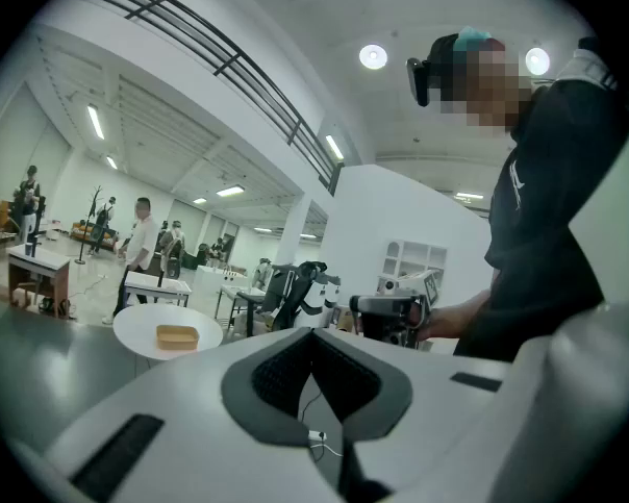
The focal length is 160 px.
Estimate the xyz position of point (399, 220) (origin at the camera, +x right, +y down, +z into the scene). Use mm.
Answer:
(1491, -553, 2559)

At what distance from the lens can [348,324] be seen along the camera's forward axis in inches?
84.93

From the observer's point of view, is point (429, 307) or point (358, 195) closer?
point (429, 307)

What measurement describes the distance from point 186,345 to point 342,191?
3646 mm

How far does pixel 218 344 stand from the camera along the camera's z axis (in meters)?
0.545

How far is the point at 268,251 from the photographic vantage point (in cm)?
602.2

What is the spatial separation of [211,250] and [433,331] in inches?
236.94

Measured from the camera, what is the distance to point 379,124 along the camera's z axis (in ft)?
12.758

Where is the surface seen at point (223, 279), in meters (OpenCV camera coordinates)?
(-2.642, 0.812, 4.130)

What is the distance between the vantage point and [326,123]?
3.816 m

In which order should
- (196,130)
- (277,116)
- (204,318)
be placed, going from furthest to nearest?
1. (277,116)
2. (196,130)
3. (204,318)

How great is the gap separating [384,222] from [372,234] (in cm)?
32.4

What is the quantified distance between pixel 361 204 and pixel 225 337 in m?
3.203

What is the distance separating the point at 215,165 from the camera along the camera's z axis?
264.8 cm

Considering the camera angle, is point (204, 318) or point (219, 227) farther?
point (219, 227)

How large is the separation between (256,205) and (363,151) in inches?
152.02

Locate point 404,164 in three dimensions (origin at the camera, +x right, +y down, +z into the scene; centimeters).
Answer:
(330.4, -321.6, 491.9)

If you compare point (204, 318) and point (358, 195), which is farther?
point (358, 195)

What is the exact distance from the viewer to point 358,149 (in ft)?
14.148

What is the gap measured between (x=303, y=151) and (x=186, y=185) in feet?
13.078

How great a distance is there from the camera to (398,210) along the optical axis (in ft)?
8.582

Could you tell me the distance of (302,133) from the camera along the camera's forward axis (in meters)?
2.557

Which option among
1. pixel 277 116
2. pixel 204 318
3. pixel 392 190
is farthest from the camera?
pixel 392 190
